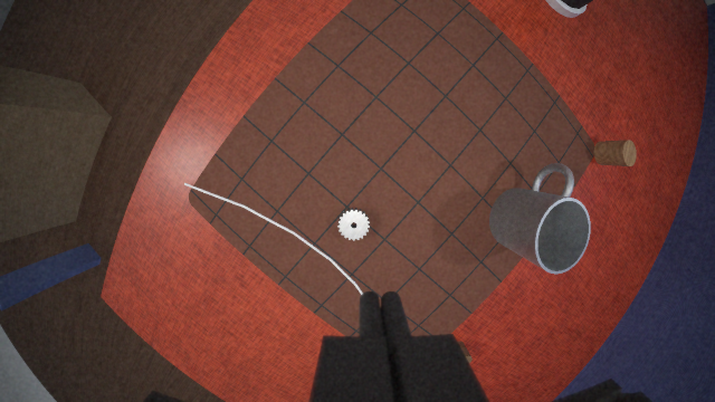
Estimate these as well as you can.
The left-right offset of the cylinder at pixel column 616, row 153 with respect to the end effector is 337 mm right.
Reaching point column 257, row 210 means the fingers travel 131 mm left, 14 mm up and 206 mm forward.
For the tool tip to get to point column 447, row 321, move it 108 mm right, 137 mm down and 212 mm forward.
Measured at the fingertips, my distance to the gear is 191 mm.
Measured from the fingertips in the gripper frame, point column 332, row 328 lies 45 mm left, 143 mm down and 210 mm forward.
